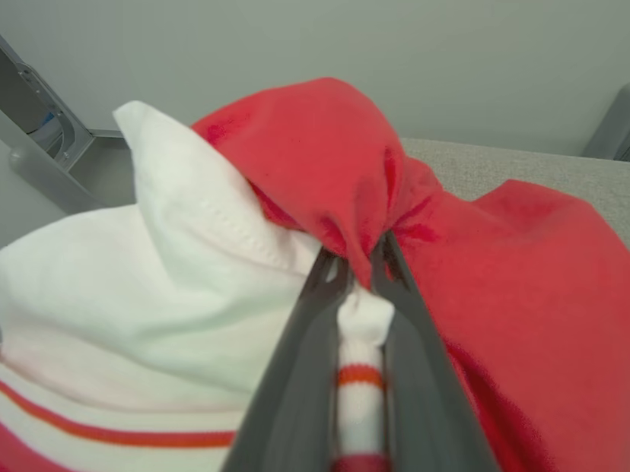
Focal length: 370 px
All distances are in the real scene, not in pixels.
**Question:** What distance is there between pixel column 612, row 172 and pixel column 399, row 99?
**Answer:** My estimate is 349 millimetres.

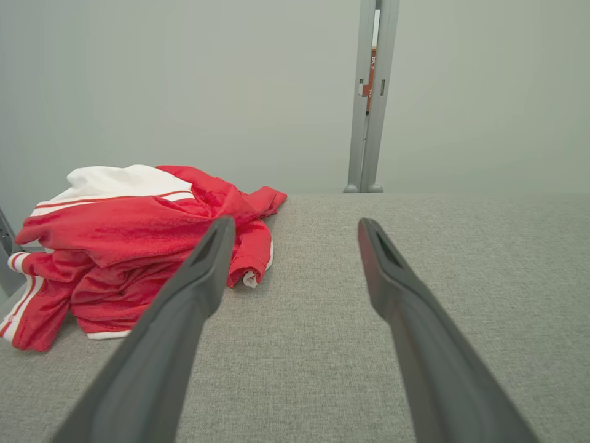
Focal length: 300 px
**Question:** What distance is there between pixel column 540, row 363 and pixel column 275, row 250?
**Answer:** My estimate is 243 millimetres.

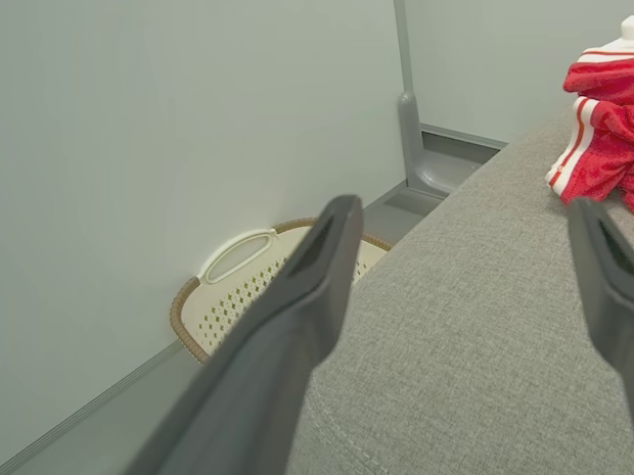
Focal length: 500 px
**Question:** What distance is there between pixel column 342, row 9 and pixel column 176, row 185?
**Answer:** My estimate is 321 millimetres.

